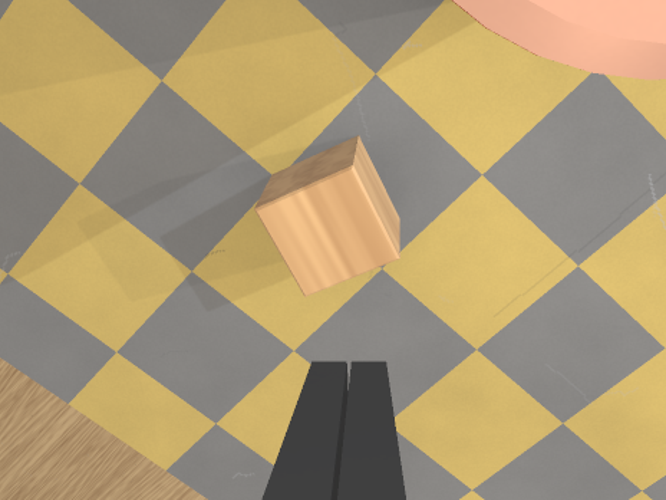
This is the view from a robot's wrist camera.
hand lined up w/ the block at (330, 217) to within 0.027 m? Yes
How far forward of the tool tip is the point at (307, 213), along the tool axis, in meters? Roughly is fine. About 0.06 m, forward only.
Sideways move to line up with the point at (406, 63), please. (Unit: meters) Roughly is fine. It's 0.01 m to the right.
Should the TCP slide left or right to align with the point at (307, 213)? It's left for the point at (307, 213).
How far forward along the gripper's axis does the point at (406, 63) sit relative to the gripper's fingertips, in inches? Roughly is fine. Around 3 in to go.
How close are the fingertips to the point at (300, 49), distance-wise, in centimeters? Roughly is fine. 10 cm in a straight line.
